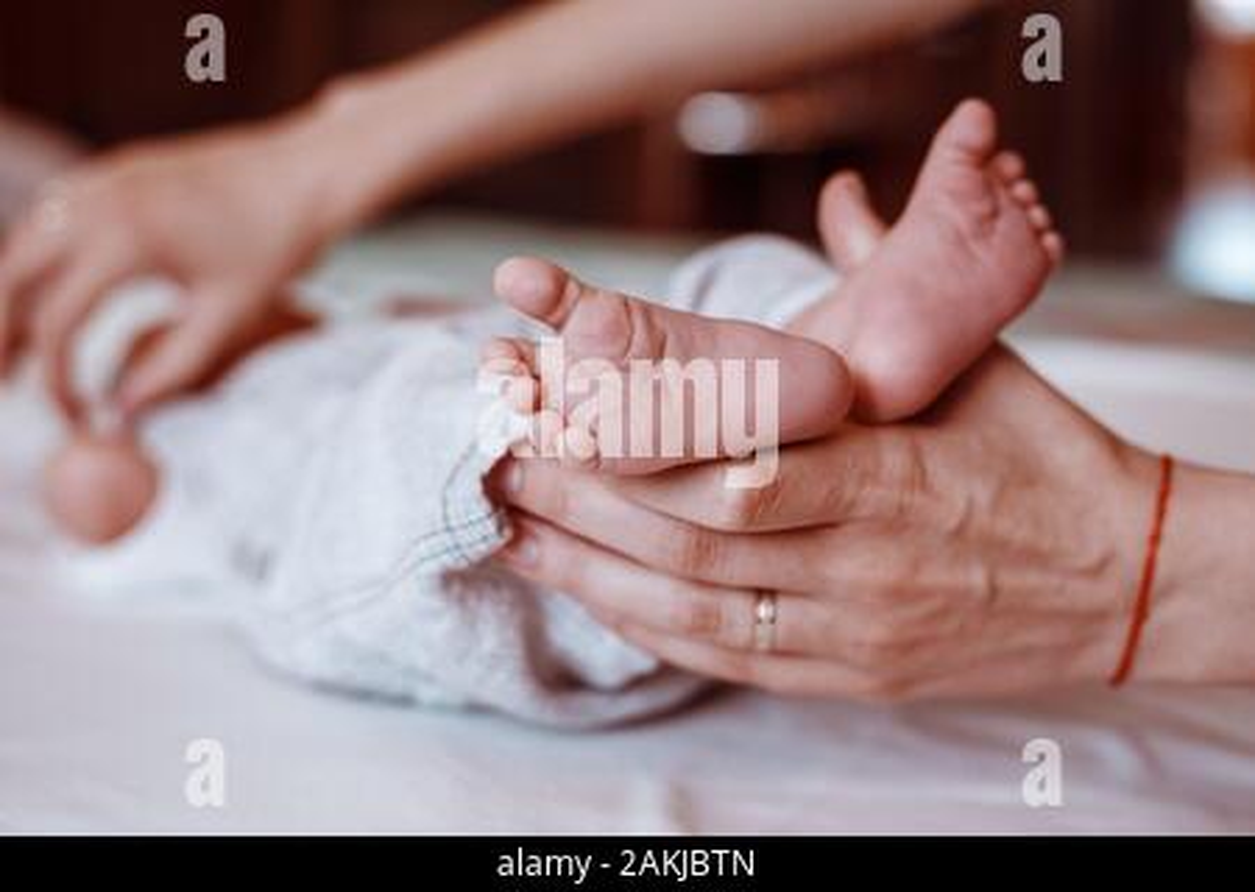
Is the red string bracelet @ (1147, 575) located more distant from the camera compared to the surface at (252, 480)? No
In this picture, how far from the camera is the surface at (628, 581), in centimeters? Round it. 51 cm
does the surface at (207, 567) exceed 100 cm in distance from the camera No
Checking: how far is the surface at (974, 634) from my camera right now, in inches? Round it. 21 in
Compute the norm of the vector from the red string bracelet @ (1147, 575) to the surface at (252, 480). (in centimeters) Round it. 25 cm
